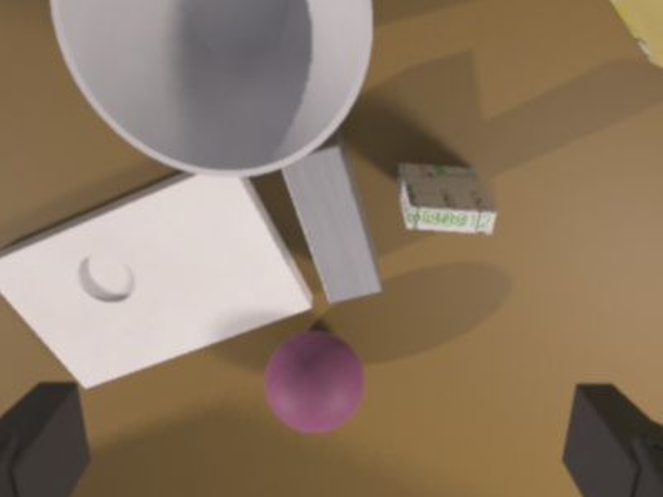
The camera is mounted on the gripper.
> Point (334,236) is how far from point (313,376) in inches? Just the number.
3.1
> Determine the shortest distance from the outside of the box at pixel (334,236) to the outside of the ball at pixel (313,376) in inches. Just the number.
1.2
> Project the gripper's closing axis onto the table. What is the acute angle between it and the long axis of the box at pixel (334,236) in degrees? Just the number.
73
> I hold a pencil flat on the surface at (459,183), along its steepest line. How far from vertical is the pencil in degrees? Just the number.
0
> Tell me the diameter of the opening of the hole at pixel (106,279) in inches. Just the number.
1.2
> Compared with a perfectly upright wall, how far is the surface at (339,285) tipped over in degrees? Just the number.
90
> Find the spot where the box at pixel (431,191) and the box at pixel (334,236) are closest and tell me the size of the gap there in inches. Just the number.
0.8
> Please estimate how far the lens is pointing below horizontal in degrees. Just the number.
61
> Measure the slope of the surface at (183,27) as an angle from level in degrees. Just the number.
58
